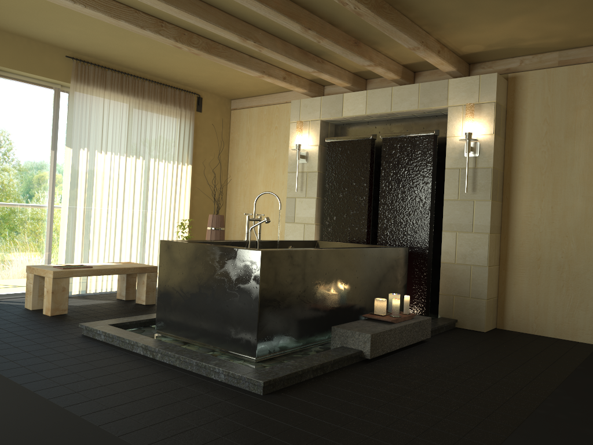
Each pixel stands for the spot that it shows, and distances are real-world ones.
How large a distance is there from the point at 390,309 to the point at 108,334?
2.18 m

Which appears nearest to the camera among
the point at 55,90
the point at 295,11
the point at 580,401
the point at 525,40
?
the point at 580,401

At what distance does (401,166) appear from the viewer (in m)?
5.39

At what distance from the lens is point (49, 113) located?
220 inches

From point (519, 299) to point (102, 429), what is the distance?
3.99m

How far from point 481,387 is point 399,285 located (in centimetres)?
182

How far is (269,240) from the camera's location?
4870 mm

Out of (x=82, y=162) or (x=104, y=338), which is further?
(x=82, y=162)

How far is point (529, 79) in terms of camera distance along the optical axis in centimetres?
493

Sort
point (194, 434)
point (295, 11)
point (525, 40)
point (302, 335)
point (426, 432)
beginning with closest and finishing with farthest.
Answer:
1. point (194, 434)
2. point (426, 432)
3. point (302, 335)
4. point (295, 11)
5. point (525, 40)

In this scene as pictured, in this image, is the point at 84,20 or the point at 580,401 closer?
the point at 580,401

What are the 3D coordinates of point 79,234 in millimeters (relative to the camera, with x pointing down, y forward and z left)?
(224, 5671, 2395)

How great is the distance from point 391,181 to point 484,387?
274 centimetres

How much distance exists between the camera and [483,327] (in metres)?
4.78

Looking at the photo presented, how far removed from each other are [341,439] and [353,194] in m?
3.71

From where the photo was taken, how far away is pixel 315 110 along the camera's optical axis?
610 centimetres

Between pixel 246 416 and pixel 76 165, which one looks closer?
pixel 246 416

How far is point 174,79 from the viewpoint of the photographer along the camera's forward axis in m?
6.49

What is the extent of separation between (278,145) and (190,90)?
1.38 m

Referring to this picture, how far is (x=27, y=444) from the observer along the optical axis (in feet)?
6.79

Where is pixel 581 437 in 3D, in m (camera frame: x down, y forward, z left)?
(1.05, 2.43, -1.35)

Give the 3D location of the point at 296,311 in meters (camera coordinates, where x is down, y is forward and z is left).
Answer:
(0.69, 3.65, 0.00)

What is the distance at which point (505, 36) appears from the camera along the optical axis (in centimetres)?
450
